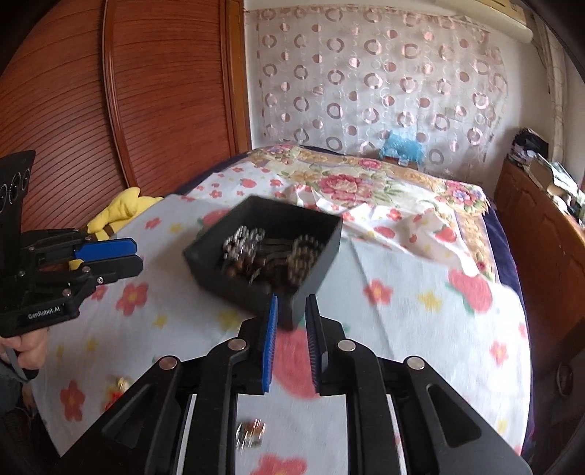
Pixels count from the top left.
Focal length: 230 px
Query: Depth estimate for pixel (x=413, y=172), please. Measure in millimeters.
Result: 1107 mm
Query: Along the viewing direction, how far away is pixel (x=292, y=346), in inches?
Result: 7.7 in
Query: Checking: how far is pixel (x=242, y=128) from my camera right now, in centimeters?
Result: 202.2 cm
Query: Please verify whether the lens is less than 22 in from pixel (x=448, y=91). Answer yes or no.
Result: no
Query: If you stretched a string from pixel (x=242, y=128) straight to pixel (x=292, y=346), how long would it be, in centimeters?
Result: 228.6 cm
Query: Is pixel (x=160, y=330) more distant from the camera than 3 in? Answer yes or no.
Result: yes
